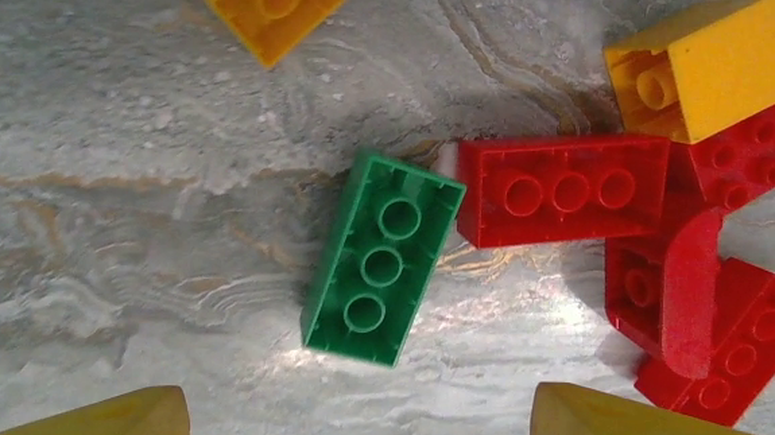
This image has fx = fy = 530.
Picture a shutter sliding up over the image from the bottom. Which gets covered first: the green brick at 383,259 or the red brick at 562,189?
the green brick
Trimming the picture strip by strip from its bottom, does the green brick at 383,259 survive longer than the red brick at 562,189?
no
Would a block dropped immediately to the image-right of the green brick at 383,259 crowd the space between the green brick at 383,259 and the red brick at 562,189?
yes
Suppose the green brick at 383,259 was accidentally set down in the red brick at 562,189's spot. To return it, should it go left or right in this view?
left
